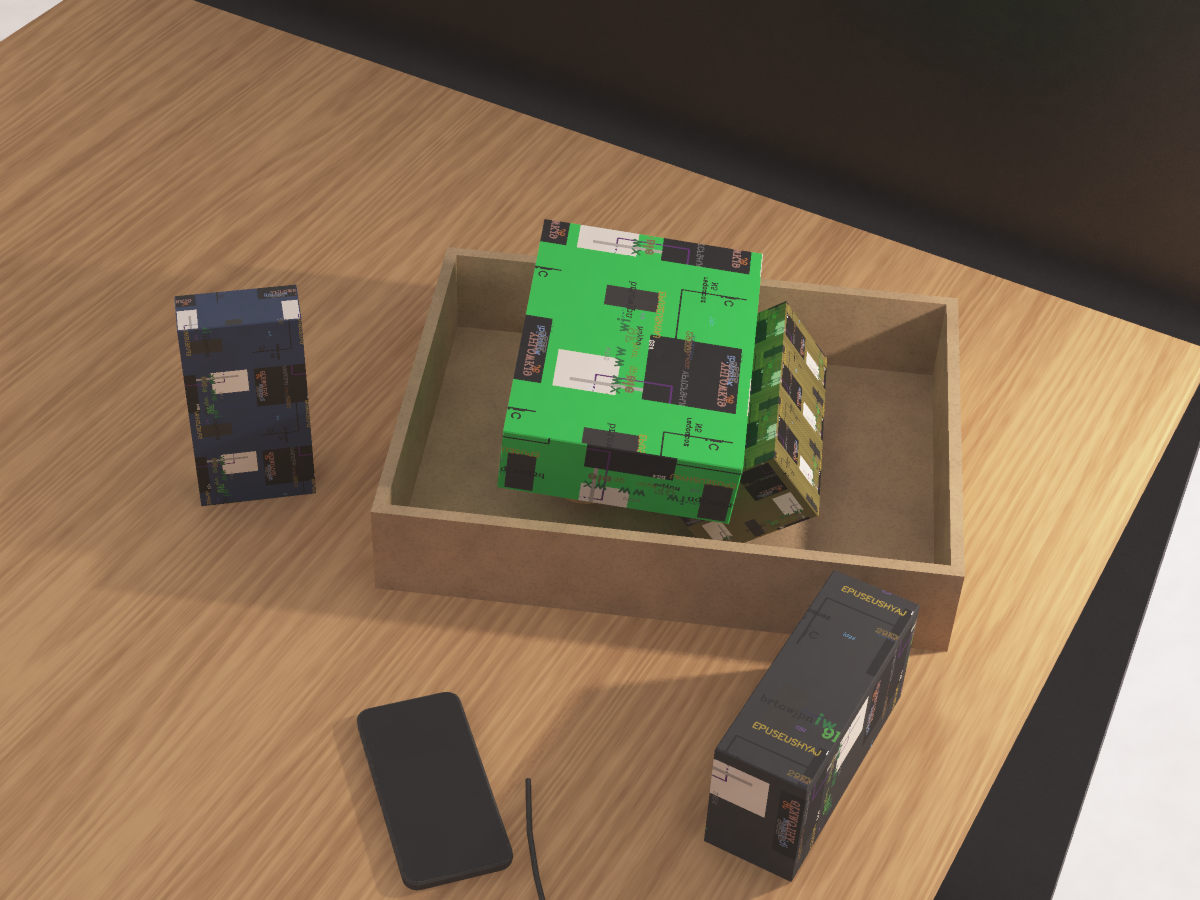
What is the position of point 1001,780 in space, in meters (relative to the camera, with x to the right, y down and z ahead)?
(0.427, 0.352, 2.123)

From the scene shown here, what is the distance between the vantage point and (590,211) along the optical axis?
68.40 inches

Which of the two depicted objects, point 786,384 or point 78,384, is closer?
point 786,384

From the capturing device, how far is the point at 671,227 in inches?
67.89

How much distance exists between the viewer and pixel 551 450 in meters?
1.35

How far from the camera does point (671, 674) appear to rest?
53.21 inches

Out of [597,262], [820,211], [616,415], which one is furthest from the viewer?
[820,211]

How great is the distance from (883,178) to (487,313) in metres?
0.39

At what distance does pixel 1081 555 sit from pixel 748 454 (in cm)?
26.7

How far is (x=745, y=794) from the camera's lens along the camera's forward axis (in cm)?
120.0

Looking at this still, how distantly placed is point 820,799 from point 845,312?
46.9cm

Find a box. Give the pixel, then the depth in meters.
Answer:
(809,725), 1.204 meters

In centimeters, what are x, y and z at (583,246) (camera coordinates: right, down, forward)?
(-1.2, -14.8, 145.6)

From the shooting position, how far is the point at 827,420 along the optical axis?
1543 mm

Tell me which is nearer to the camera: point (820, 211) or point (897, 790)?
point (897, 790)

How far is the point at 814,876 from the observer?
123.5cm

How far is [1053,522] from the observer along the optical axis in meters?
1.47

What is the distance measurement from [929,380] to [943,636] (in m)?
0.28
